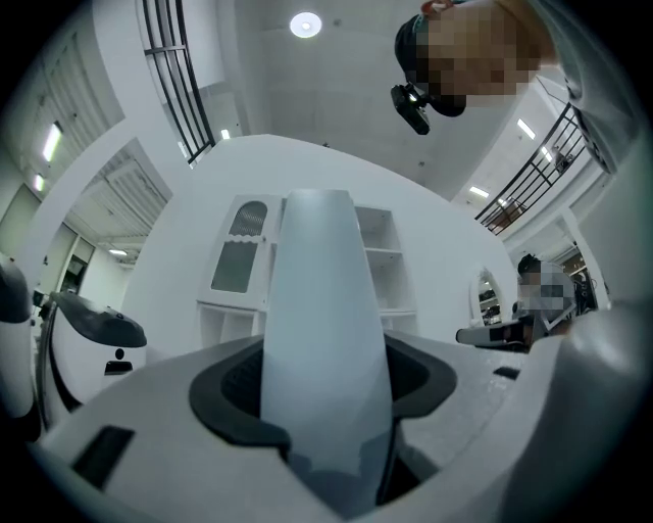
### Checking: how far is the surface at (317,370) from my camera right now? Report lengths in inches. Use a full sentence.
The camera is separated from the surface at (317,370) by 3.1 inches.

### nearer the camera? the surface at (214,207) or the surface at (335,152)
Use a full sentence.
In the depth comparison of the surface at (214,207) and the surface at (335,152), the closer one is the surface at (214,207).

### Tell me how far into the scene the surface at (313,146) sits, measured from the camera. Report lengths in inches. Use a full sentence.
The distance from the camera to the surface at (313,146) is 70.3 inches.

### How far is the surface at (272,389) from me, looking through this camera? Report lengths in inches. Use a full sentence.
The camera depth at the surface at (272,389) is 2.7 inches.

